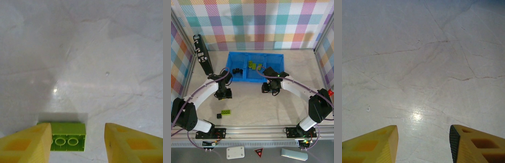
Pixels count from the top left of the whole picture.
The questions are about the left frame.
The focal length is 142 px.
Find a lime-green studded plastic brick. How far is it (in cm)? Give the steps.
Position in the image: (66, 138)
Edge pixels: (68, 122), (68, 151)
Size in pixels = 151 - 122 = 29 px
Real size ≈ 3.8 cm
Distance = focal length × real size / size in pixels = 142 × 3.8 / 29 = 18.6 cm
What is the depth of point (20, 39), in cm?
14.5
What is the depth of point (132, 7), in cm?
13.5
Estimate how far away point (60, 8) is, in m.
0.134
